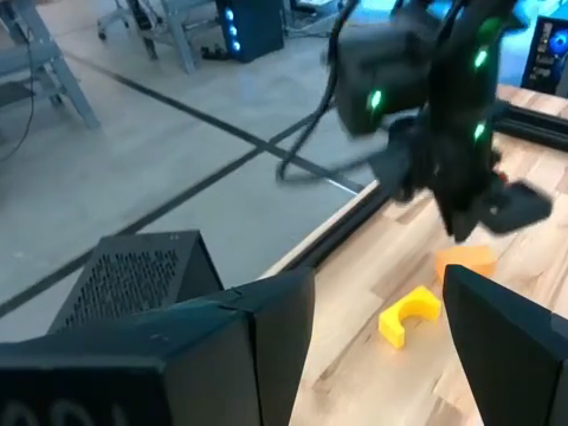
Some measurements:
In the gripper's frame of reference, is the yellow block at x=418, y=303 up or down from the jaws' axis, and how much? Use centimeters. 17.0 cm down
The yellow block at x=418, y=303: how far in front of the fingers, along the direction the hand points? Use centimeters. about 25.5 cm
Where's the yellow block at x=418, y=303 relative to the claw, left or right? right
